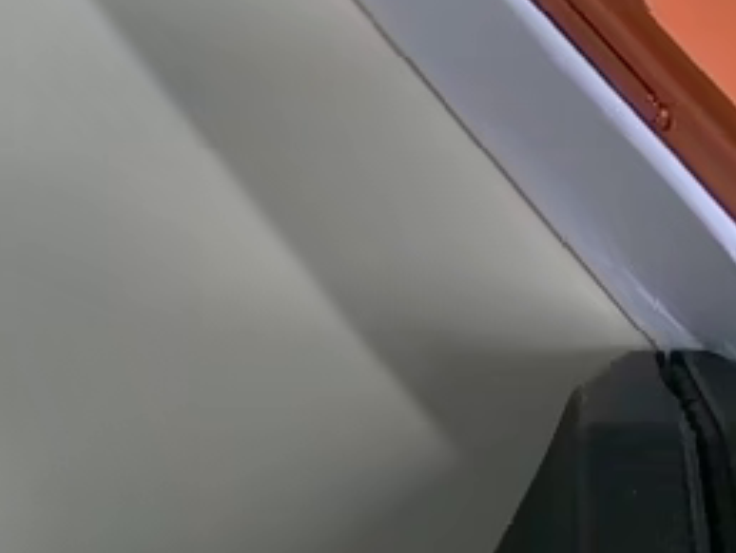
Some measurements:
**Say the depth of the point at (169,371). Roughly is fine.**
10 cm

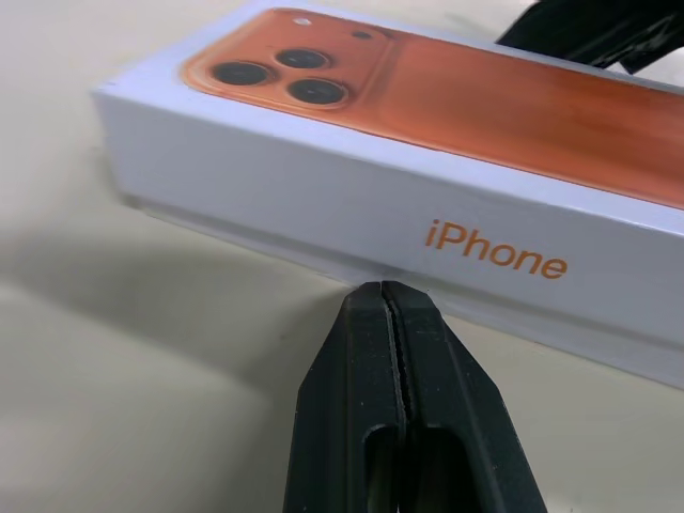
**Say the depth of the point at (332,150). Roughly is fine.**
8 cm

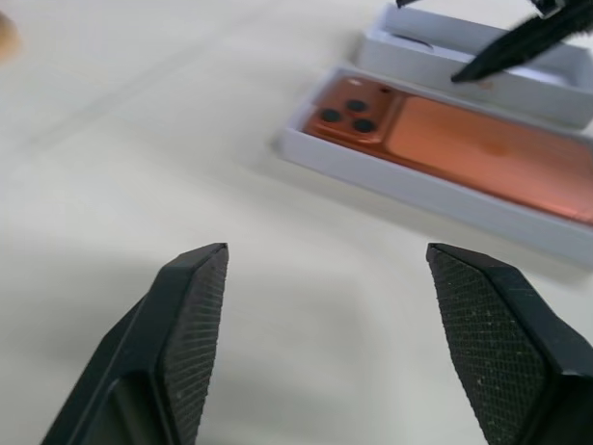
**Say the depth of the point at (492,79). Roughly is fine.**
27 cm

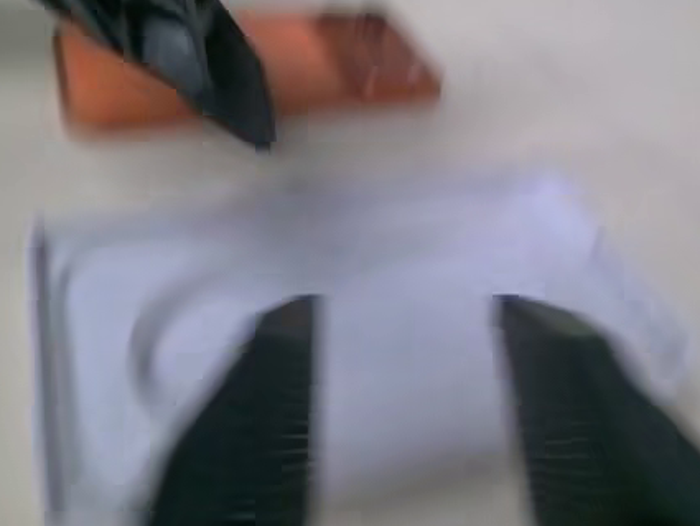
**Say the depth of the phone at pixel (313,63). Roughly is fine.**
31 cm

